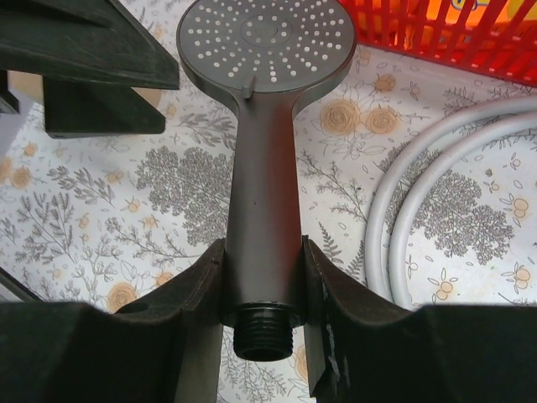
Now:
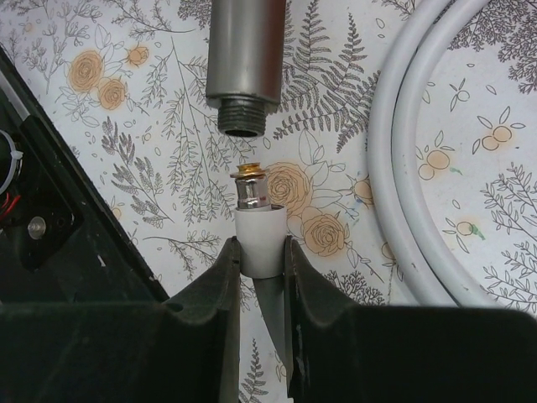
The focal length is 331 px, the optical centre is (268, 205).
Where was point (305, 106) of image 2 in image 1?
hidden
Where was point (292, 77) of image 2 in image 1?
hidden
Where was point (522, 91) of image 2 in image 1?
[447, 256]
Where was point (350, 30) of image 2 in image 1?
[323, 234]
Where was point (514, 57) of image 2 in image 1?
[434, 235]
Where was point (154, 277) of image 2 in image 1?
out of view
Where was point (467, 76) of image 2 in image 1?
[411, 253]
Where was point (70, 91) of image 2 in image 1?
hidden
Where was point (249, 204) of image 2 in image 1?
out of view
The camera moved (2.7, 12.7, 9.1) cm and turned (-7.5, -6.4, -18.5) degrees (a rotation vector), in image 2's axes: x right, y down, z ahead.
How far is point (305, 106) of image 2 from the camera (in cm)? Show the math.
Match in image 1: hidden, so can't triangulate
Depth by eye ~ 22.6 cm
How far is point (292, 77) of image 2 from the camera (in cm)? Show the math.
Match in image 1: hidden, so can't triangulate
Depth by eye ~ 23.1 cm
